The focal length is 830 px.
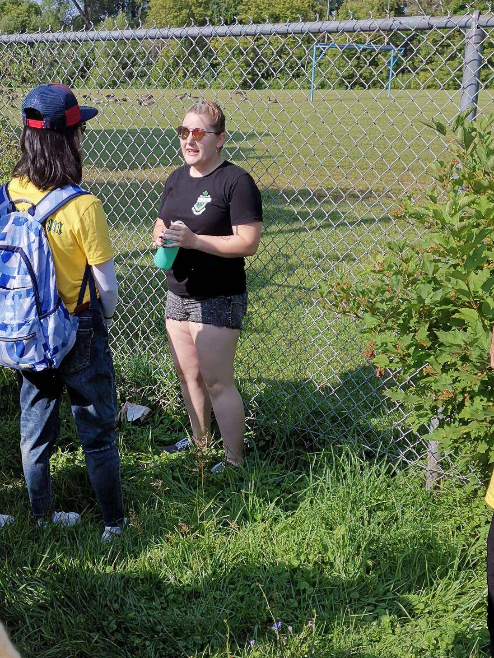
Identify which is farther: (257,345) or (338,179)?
(338,179)

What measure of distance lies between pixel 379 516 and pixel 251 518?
551 millimetres

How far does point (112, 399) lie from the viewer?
11.3ft

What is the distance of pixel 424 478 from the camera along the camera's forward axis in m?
3.84

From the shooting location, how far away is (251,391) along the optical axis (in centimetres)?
463

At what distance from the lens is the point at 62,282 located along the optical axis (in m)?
3.24

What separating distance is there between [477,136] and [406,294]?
1.87 ft

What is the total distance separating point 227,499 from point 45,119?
1.78m

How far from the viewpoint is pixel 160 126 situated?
5679 millimetres

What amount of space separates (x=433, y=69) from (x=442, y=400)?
1764 mm

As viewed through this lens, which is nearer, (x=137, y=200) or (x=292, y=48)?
(x=292, y=48)

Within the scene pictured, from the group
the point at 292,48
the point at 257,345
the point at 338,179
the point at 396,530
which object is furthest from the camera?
the point at 338,179

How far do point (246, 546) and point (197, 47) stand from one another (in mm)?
2909

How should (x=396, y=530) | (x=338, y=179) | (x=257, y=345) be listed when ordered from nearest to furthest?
(x=396, y=530), (x=257, y=345), (x=338, y=179)

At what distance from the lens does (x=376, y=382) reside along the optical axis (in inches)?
191

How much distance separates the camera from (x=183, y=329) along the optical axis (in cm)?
408

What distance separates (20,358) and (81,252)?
48cm

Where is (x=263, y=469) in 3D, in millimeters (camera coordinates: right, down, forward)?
(78, 682, 3983)

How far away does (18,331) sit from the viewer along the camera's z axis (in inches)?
124

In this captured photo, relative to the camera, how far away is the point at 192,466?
4.11 meters

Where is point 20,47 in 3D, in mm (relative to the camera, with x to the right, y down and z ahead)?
(-1447, -1779, 5381)

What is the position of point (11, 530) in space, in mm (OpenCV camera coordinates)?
(-1014, 866, 3419)
